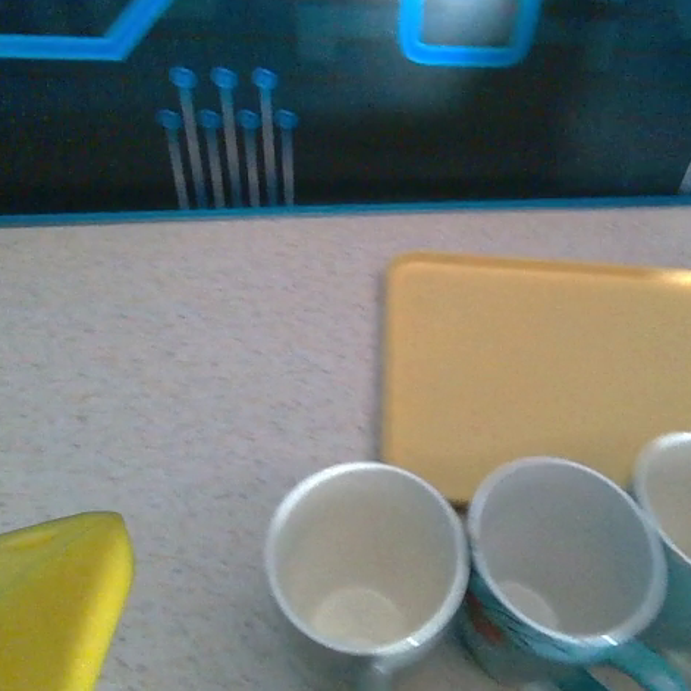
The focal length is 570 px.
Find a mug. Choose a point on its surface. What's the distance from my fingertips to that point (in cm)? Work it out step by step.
Where the fingertips would meet: at (411, 548), depth ~ 9.3 cm
Mug: at (366, 558), depth ~ 28.8 cm
Forward = object depth - fingertip depth = 28.8 - 9.3 = 19.5 cm
Right of the fingertips ~ -2.0 cm
Down from the fingertips ~ 7.7 cm
Straight-line distance = sqrt(forward**2 + right**2 + down**2) = sqrt(19.5**2 + (-2.0)**2 + 7.7**2) = 21.1 cm
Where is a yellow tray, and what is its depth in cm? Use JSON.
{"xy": [515, 360], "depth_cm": 46.2}
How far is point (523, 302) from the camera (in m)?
0.516
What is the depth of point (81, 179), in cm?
56.4
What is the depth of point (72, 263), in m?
0.505
